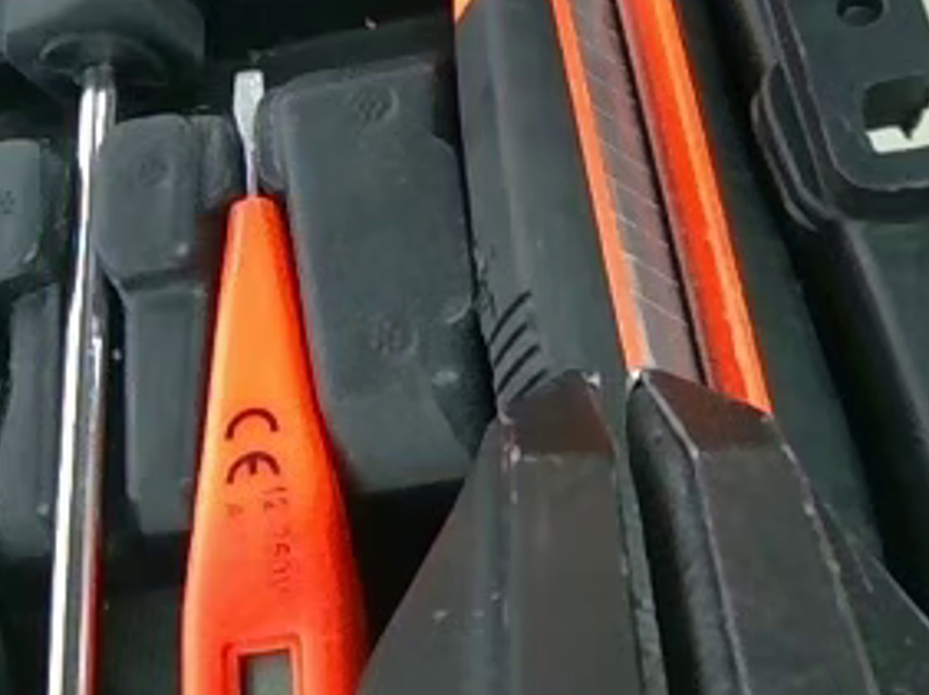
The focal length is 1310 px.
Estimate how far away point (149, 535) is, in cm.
13.8
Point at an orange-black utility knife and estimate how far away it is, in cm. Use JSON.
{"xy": [597, 100], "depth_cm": 13.5}
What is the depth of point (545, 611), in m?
0.07
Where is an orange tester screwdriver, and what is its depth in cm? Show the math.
Location: (268, 643)
Endpoints: (182, 639), (364, 639)
Span in pixels = 364 - 182 = 182 px
Actual span ≈ 1.7 cm
Depth = focal length · actual span / span in pixels = 1310 · 1.7 / 182 = 12.2 cm
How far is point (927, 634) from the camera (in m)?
0.07
